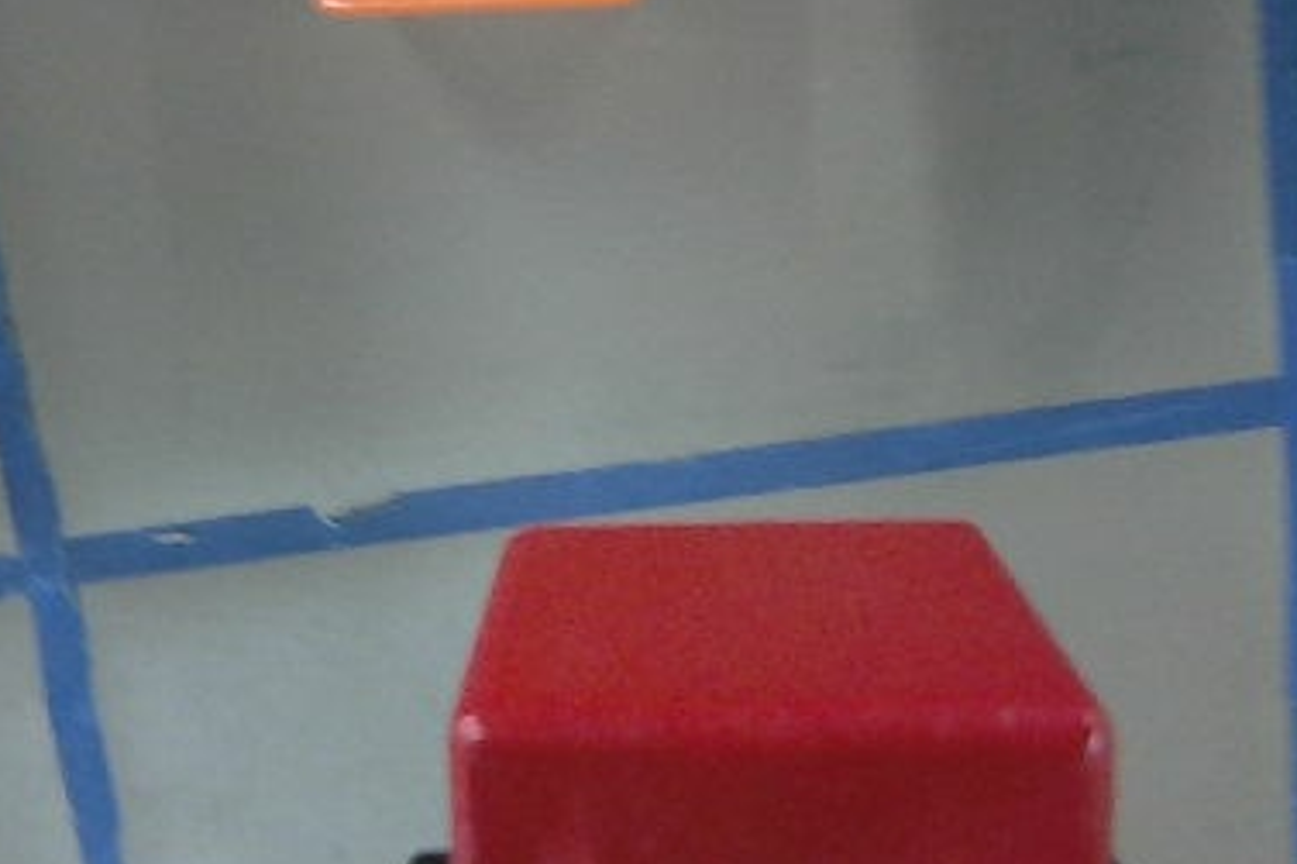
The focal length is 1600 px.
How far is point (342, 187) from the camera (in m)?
0.297
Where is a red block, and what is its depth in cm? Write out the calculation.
Position in the image: (786, 769)
Endpoints: (455, 853), (1109, 853)
Size in pixels = 1109 − 455 = 654 px
Physical size ≈ 4.9 cm
Depth = focal length × physical size ÷ size in pixels = 1600 × 4.9 ÷ 654 = 12.0 cm
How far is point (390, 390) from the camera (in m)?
0.306
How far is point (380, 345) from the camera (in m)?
0.304
